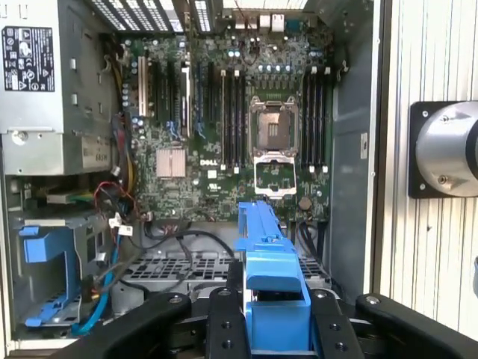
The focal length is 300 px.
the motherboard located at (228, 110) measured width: 31.0 cm
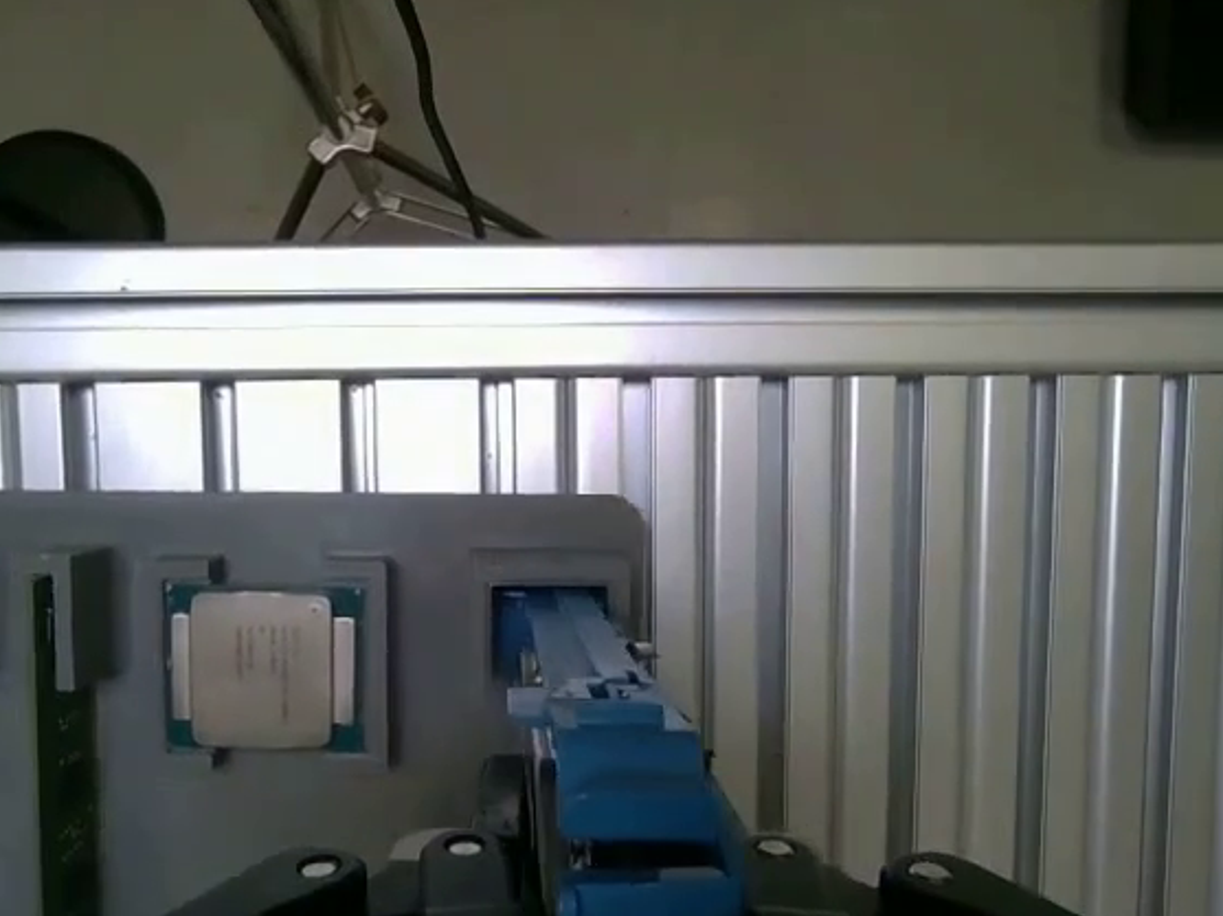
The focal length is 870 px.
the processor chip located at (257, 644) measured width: 3.9 cm
